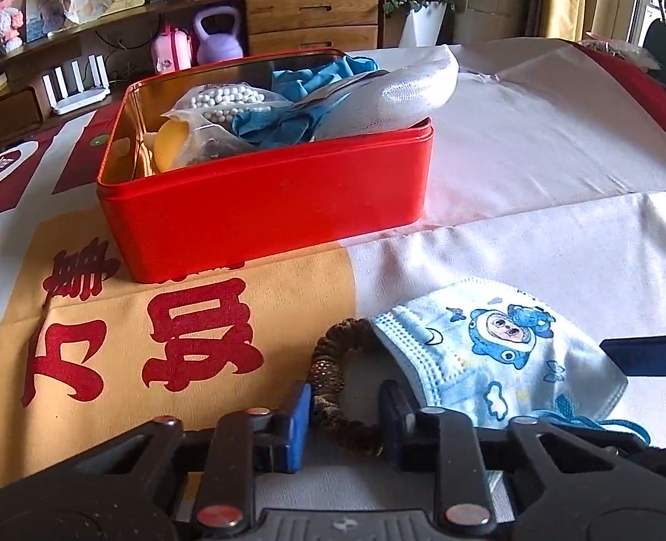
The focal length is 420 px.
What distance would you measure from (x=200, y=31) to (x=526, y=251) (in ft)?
4.954

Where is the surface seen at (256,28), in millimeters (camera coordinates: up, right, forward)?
(865, -275, 1320)

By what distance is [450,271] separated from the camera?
0.703 feet

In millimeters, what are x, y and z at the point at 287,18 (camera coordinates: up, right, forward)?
(903, -166, 1322)

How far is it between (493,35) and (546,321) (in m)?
1.752

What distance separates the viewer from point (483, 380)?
0.460 feet

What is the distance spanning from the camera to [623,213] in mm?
252

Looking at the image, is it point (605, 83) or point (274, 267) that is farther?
point (605, 83)

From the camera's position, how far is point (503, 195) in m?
0.272

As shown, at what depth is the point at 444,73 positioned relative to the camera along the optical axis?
0.196 meters

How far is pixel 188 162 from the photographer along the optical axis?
21.6cm

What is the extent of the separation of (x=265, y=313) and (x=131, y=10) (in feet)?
5.404

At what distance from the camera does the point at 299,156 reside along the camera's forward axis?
19.3 cm

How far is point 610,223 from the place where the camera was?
0.803 feet

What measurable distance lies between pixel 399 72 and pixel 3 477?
27.0 centimetres

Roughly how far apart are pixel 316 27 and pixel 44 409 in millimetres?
1551

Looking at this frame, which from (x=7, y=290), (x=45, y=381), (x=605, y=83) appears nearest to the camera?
(x=45, y=381)

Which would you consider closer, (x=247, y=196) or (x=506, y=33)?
(x=247, y=196)

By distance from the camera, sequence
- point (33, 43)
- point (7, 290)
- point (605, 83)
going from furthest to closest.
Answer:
1. point (33, 43)
2. point (605, 83)
3. point (7, 290)

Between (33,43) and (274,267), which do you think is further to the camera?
(33,43)

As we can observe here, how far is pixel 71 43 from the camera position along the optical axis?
1.227 meters

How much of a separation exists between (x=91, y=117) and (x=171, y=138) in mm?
247

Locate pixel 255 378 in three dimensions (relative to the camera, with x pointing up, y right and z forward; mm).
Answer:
(-45, -33, 174)
